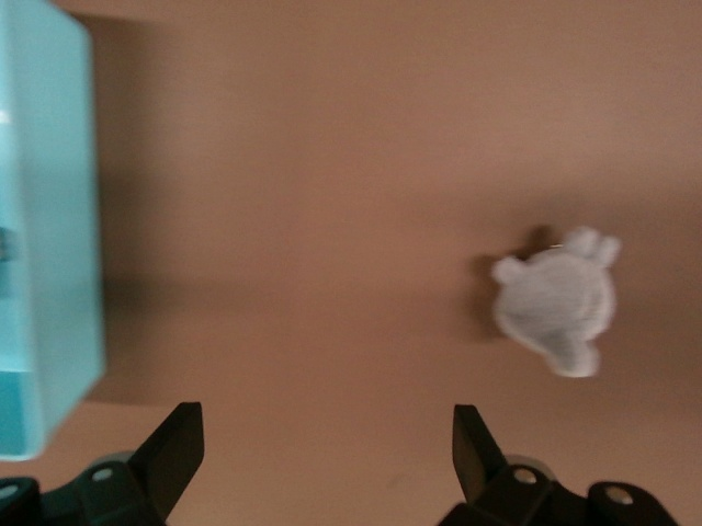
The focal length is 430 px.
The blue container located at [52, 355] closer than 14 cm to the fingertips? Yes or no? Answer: No.
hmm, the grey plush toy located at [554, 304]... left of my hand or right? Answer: Right.
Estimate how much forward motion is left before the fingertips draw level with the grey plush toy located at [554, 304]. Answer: 173 mm.
